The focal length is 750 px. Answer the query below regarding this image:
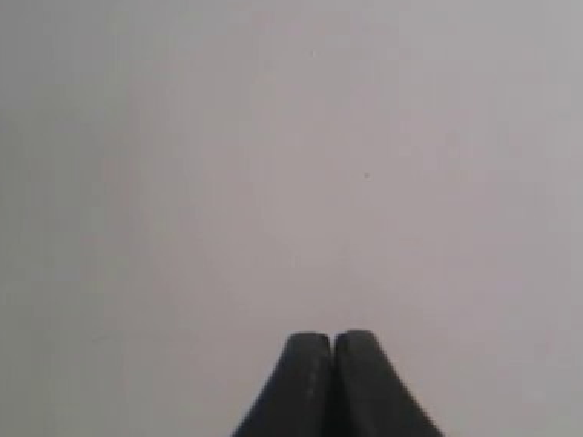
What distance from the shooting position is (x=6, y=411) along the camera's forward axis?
0.369m

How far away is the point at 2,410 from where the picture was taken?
14.51 inches

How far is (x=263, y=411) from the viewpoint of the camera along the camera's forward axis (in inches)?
3.61

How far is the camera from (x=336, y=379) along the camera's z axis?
10.2cm

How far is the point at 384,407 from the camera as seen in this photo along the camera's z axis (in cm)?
9.2

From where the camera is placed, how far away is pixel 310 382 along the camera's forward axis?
98mm
